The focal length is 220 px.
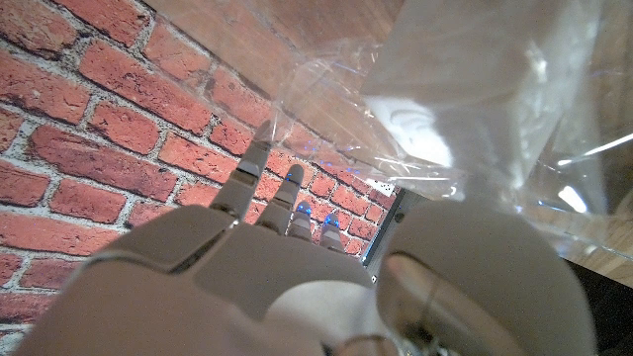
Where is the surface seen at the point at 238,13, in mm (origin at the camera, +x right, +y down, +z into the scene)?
(-76, -149, 206)

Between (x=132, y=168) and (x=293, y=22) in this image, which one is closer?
(x=293, y=22)

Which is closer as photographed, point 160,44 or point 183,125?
point 160,44

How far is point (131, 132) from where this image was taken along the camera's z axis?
1.233ft

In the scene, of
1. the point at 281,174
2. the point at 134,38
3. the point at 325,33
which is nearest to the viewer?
the point at 325,33

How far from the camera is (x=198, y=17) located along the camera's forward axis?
0.886 ft

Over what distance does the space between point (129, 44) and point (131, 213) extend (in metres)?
0.269

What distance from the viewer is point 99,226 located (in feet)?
1.300

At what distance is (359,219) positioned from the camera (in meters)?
0.819

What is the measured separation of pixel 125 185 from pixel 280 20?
1.332 feet

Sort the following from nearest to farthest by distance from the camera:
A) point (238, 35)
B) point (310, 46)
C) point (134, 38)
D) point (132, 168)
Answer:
point (310, 46) < point (238, 35) < point (134, 38) < point (132, 168)

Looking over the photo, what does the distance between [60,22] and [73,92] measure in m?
0.083

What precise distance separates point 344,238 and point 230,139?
0.514 meters

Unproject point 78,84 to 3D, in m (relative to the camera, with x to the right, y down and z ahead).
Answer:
(-0.358, -0.138, 0.325)

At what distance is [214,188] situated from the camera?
0.484 metres

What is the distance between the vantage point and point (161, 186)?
0.428m

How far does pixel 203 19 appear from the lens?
0.268 m

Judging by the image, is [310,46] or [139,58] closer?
[310,46]

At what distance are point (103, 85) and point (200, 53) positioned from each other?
0.497 feet

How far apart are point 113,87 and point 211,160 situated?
17.8cm

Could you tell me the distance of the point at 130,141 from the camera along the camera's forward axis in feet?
1.244

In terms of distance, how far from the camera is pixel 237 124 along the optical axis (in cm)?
46.7

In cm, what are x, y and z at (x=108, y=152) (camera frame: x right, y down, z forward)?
(-35.6, -5.1, 36.9)
